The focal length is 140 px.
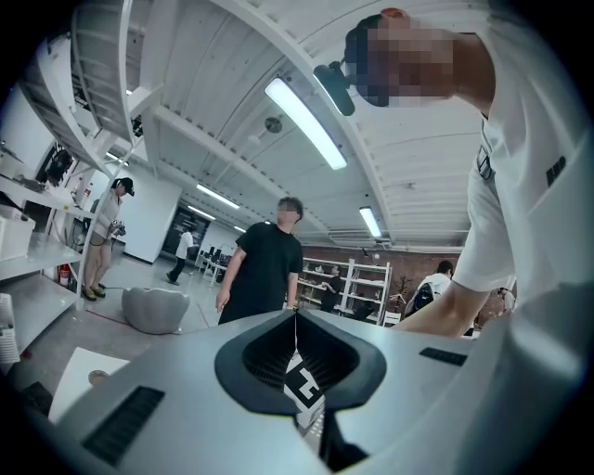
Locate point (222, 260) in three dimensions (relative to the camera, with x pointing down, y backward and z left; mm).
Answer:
(710, -4315, 2458)

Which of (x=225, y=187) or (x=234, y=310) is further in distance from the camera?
(x=225, y=187)

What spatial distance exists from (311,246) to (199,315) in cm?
421.9

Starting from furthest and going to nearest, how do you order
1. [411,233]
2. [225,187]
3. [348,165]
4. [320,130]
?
1. [225,187]
2. [411,233]
3. [348,165]
4. [320,130]

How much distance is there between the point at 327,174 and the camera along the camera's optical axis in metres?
2.378

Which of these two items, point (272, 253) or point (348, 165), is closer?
point (272, 253)

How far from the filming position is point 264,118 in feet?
5.167

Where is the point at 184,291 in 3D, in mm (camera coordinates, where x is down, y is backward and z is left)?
(1267, -2710, 2677)

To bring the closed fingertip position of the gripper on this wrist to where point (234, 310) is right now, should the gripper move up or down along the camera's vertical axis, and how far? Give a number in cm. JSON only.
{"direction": "down", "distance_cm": 47.5}

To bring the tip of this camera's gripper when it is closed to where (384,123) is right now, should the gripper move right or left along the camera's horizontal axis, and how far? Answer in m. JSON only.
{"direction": "right", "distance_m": 1.029}

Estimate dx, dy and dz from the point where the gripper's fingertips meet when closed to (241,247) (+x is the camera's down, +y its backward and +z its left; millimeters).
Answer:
(10, -914, 422)

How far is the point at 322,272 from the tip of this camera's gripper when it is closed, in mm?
4591

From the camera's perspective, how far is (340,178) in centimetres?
237.0

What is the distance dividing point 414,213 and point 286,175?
2.885 m

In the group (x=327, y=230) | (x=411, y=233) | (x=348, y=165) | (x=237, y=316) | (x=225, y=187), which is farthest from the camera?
(x=327, y=230)

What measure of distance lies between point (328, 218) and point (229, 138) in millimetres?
3105

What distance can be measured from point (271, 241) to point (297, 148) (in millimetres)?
1742

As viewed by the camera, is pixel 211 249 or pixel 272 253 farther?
pixel 211 249

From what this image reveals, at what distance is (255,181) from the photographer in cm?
278.8

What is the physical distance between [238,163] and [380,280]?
15.187 ft

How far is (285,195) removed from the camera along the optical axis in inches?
130.44

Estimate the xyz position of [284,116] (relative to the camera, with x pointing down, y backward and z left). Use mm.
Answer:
(-1624, -1501, 156)

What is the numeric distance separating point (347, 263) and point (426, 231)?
2.448 m

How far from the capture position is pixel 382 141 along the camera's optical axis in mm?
1431

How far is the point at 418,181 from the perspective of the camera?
1.747 meters

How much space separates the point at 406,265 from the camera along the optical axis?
11.063 ft

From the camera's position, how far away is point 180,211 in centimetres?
451.6
